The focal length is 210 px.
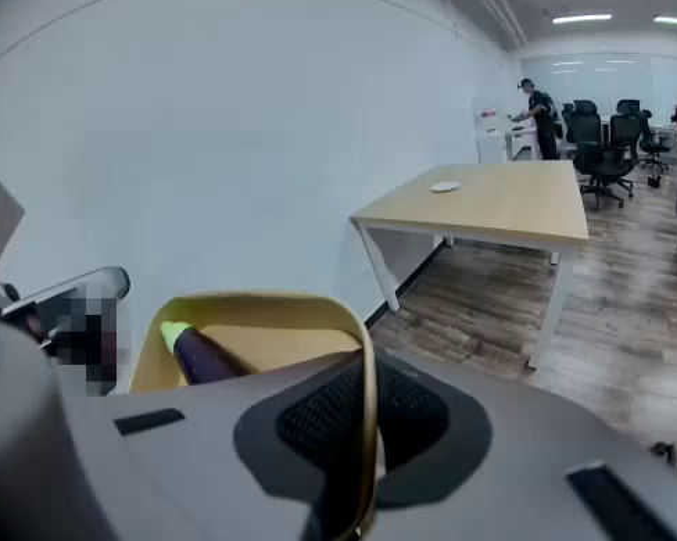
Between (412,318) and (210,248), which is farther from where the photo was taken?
(412,318)

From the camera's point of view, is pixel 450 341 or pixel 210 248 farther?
pixel 450 341

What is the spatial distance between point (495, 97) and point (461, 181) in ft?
5.988

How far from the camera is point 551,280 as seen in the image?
966 millimetres

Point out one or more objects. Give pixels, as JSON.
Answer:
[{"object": "eggplant", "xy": [206, 357]}]

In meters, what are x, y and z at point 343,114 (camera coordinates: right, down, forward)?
(0.001, -0.798, 0.906)

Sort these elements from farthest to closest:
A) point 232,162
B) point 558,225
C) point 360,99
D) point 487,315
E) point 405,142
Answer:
point 405,142 → point 487,315 → point 360,99 → point 232,162 → point 558,225

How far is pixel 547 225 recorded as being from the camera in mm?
424

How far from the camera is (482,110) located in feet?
5.092

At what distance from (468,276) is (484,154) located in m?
1.638

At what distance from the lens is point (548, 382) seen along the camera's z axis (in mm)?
618

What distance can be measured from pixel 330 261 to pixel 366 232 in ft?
0.822

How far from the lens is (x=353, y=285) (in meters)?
1.232

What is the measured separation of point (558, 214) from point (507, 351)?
2.434ft

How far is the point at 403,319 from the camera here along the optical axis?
1323 mm

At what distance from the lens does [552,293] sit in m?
0.480

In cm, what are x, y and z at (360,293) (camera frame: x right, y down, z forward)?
(12.9, 14.1, 127.9)

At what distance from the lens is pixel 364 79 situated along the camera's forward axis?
0.897m
